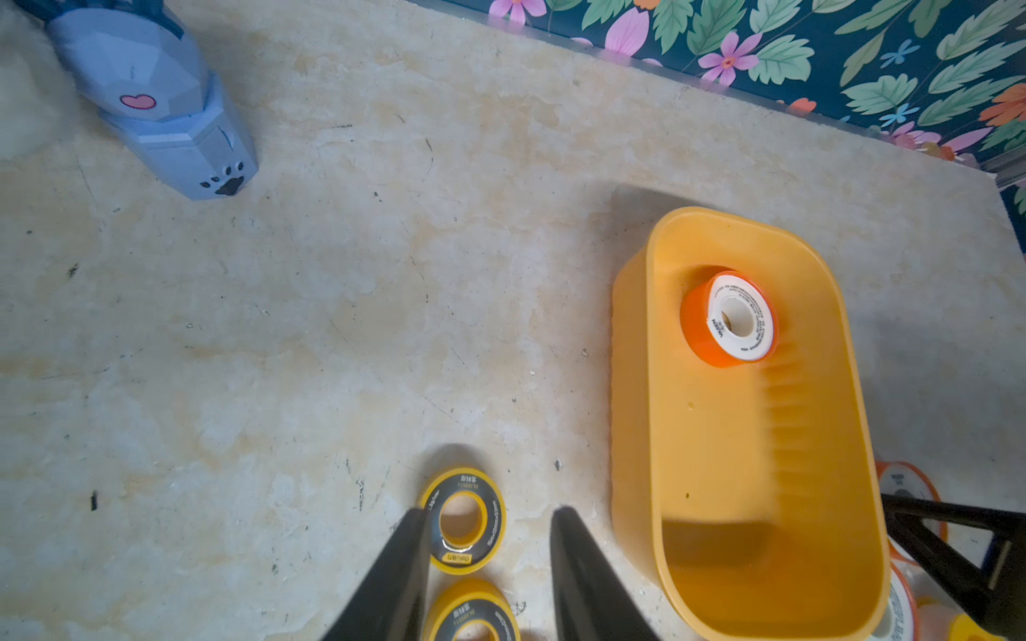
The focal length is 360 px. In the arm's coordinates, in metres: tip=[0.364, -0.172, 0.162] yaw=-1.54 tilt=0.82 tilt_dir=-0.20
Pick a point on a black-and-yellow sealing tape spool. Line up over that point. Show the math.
Black-and-yellow sealing tape spool: at (472, 602)
Spot straight below the gripper: (445, 482)
Gap right in the image ~ 0.018 m
Gap up in the image ~ -0.060 m
Image right, in the arm's axes = (cos(yaw), sin(yaw)) = (cos(-1.54), sin(-1.54)) = (0.031, -1.000)
Image up, in the arm's axes = (-sin(yaw), cos(yaw)) = (1.000, 0.031)
Move = gap right * image right + gap up * image up = 0.018 * (0.031, -1.000) + (-0.060) * (1.000, 0.031) = (-0.059, -0.020) m
Goal = tip + move = (0.364, -0.172) + (-0.059, -0.020) = (0.305, -0.192) m
Distance to move = sqrt((-0.059)**2 + (-0.020)**2) = 0.062 m
Lined up before moving (within 0.02 m)? 0.062 >= 0.02, so no
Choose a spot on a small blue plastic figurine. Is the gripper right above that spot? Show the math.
Small blue plastic figurine: at (130, 54)
Spot straight below the gripper: (445, 482)
Gap right in the image ~ -0.160 m
Gap up in the image ~ 0.179 m
Image right, in the arm's axes = (cos(yaw), sin(yaw)) = (cos(-1.54), sin(-1.54)) = (0.031, -1.000)
Image up, in the arm's axes = (-sin(yaw), cos(yaw)) = (1.000, 0.031)
Move = gap right * image right + gap up * image up = -0.160 * (0.031, -1.000) + 0.179 * (1.000, 0.031) = (0.174, 0.166) m
Goal = tip + move = (0.364, -0.172) + (0.174, 0.166) = (0.538, -0.006) m
Distance to move = sqrt(0.174**2 + 0.166**2) = 0.240 m
Lined up (within 0.02 m)? 0.240 >= 0.02, so no
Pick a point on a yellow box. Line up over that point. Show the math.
Yellow box: at (749, 515)
Spot straight below the gripper: (445, 482)
Gap right in the image ~ 0.229 m
Gap up in the image ~ -0.026 m
Image right, in the arm's axes = (cos(yaw), sin(yaw)) = (cos(-1.54), sin(-1.54)) = (0.031, -1.000)
Image up, in the arm's axes = (-sin(yaw), cos(yaw)) = (1.000, 0.031)
Move = gap right * image right + gap up * image up = 0.229 * (0.031, -1.000) + (-0.026) * (1.000, 0.031) = (-0.019, -0.230) m
Goal = tip + move = (0.364, -0.172) + (-0.019, -0.230) = (0.345, -0.402) m
Distance to move = sqrt((-0.019)**2 + (-0.230)**2) = 0.231 m
Lined up before moving (within 0.02 m)? 0.231 >= 0.02, so no
